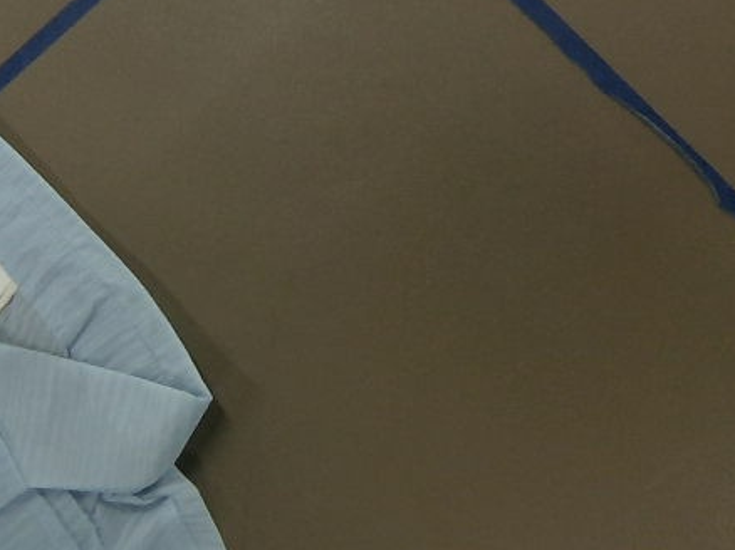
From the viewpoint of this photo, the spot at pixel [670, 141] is 12.7 inches away.
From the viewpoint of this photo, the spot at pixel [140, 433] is 13.1 inches away.
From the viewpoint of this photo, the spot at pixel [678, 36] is 12.8 inches away.
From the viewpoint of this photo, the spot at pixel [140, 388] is 13.2 inches away.
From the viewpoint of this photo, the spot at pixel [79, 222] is 13.6 inches away.
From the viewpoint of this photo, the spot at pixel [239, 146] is 13.4 inches away.
